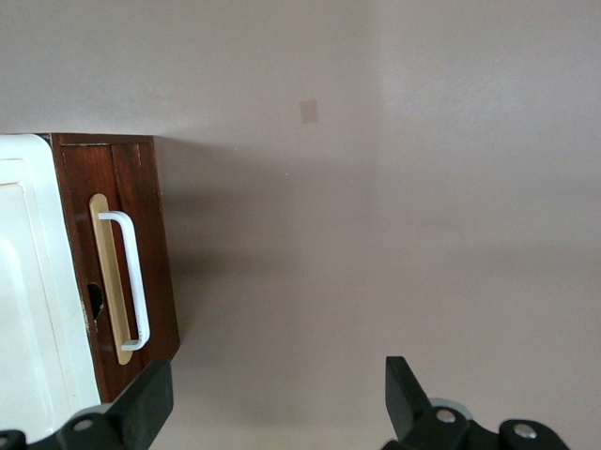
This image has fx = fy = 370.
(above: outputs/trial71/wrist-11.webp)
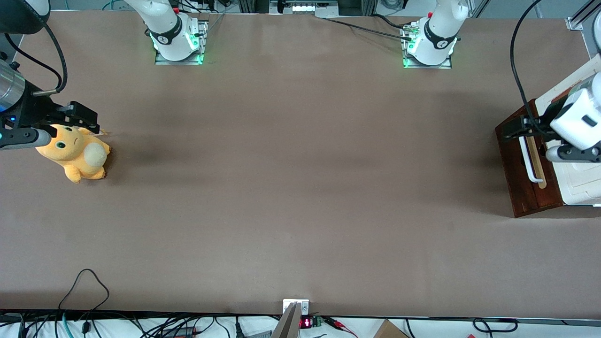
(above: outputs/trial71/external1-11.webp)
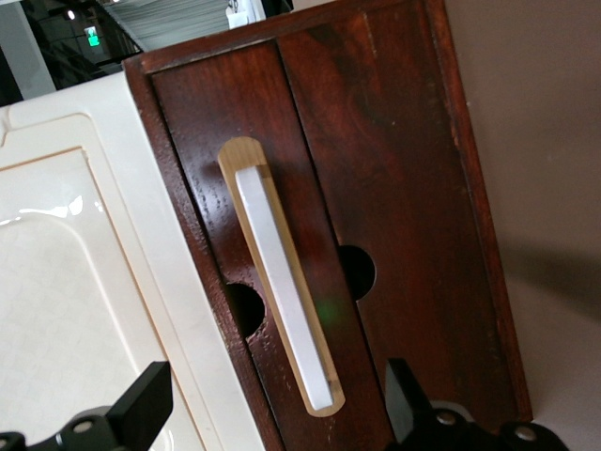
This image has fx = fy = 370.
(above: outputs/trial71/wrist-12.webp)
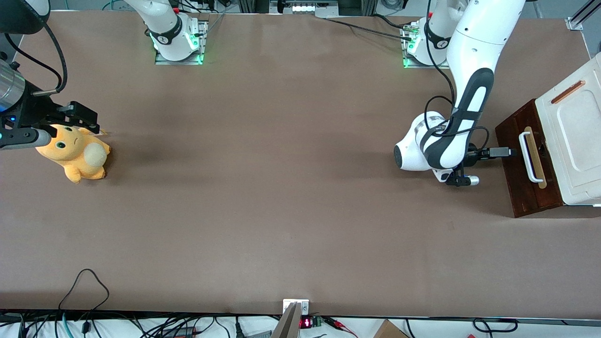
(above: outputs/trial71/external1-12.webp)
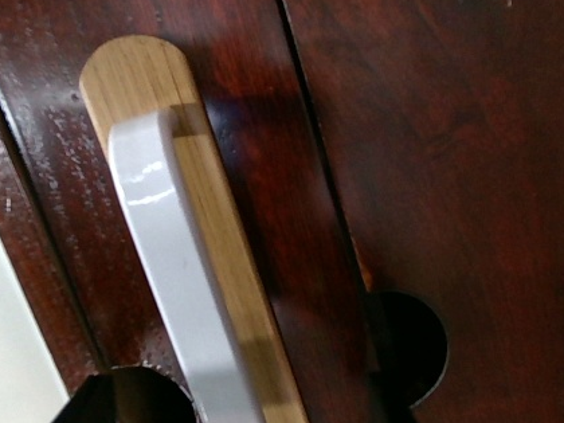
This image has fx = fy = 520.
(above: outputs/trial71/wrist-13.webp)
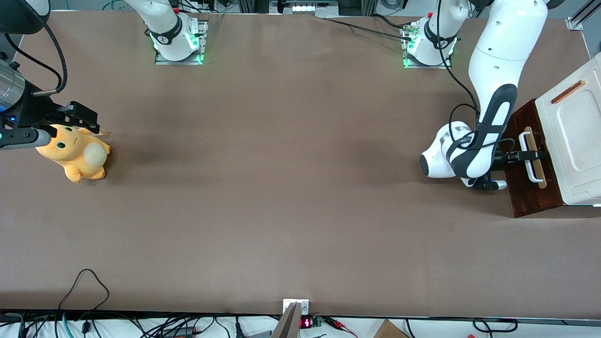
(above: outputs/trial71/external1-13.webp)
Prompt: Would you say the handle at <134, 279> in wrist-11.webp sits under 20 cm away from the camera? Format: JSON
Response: {"value": false}

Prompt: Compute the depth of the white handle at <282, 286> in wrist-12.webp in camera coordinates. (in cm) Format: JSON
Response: {"value_cm": 21.8}

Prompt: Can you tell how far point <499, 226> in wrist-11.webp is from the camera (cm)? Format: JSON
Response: {"value_cm": 54.2}

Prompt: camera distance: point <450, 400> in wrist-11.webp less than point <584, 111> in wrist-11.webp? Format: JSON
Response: {"value": false}

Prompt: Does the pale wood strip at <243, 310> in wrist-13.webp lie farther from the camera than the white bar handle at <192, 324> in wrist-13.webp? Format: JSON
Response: {"value": true}

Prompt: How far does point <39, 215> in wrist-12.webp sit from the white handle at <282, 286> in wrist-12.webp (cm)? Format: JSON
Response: {"value_cm": 16.1}

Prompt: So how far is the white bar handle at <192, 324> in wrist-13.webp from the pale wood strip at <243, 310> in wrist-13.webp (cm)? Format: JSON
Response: {"value_cm": 2.9}

